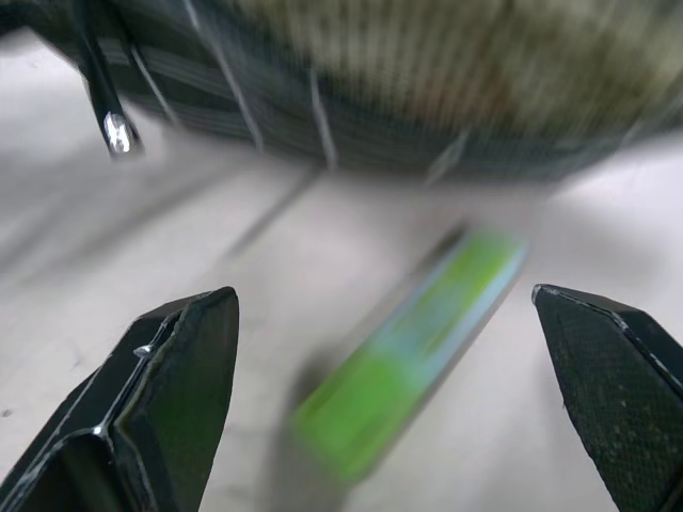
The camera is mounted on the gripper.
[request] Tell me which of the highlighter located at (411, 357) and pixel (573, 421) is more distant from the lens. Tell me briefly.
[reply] Looks like the highlighter located at (411, 357).
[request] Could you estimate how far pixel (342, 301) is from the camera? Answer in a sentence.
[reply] I'd say 15.3 cm.
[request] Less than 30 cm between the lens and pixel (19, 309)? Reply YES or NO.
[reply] YES
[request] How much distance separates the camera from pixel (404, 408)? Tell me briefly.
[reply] Close to 12.4 cm.
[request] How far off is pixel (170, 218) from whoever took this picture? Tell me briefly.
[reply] Around 17.8 cm.
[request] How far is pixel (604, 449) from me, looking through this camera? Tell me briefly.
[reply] 7.6 cm or so.
